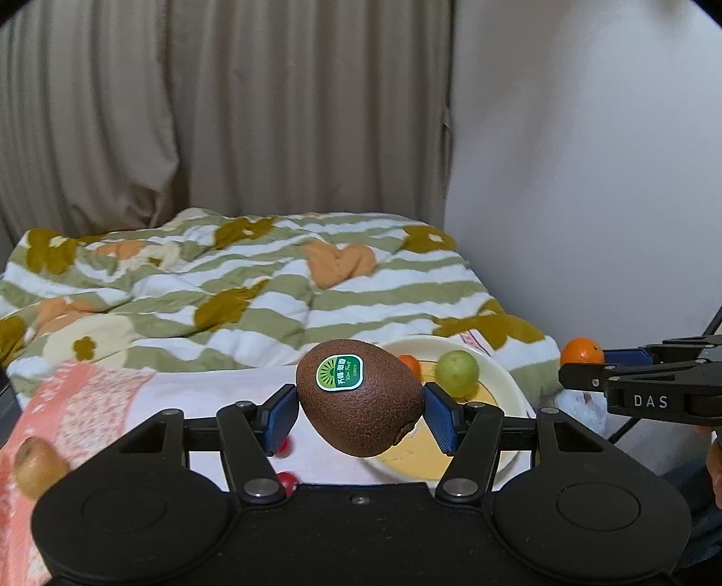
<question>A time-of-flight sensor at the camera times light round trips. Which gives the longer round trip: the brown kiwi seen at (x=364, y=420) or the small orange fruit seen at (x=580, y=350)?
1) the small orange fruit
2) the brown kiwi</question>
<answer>1</answer>
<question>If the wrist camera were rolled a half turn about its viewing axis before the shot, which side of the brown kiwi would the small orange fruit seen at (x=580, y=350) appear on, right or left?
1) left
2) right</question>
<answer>1</answer>
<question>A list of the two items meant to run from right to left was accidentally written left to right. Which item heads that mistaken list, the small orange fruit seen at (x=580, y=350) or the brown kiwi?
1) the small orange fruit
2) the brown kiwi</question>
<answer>2</answer>
